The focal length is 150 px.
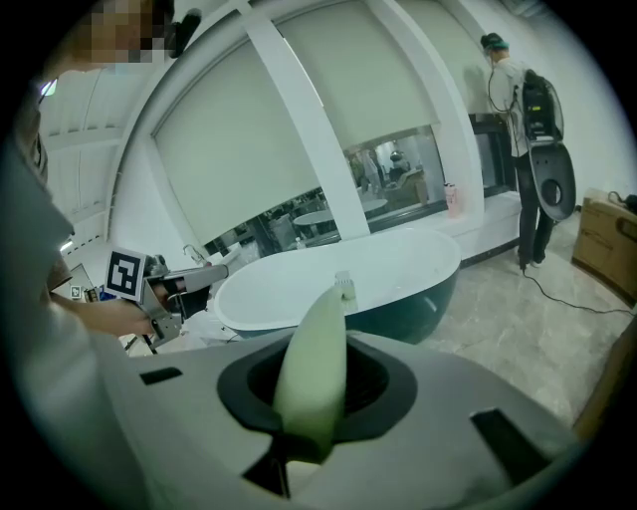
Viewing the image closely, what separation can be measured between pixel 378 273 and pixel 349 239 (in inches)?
12.12

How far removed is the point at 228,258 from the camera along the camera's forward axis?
1.047 metres

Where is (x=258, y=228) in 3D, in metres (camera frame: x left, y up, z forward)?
(0.603, 0.246, 1.399)

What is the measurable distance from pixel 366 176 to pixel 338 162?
427 mm

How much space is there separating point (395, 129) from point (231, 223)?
1555mm

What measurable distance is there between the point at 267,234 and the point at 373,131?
127.6 centimetres

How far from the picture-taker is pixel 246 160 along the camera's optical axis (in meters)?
1.020

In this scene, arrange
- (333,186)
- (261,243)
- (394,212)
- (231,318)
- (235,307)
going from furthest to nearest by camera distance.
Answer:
(261,243) → (394,212) → (333,186) → (235,307) → (231,318)

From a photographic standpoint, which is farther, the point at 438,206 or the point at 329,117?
the point at 438,206

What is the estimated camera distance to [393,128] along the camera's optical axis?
78.6 centimetres

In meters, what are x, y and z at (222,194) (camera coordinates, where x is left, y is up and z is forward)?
(0.886, 0.537, 1.176)

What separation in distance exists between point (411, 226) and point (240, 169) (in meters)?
1.462

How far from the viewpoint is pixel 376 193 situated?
47.16 inches

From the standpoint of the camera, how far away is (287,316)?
39.34 inches

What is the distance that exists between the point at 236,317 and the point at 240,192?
101.0 cm

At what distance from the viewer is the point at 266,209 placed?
3.892 feet

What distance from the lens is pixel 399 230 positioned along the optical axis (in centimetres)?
88.8

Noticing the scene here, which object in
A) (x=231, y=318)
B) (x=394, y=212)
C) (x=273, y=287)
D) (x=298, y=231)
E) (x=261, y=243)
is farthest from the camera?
(x=298, y=231)

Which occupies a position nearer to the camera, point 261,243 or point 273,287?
point 273,287

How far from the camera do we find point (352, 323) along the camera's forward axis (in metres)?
0.487

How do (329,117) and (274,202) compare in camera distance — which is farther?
(274,202)

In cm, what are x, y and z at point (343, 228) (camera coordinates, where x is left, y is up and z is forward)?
(-16.6, 17.3, 101.8)

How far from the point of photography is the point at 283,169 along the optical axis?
102.4 cm
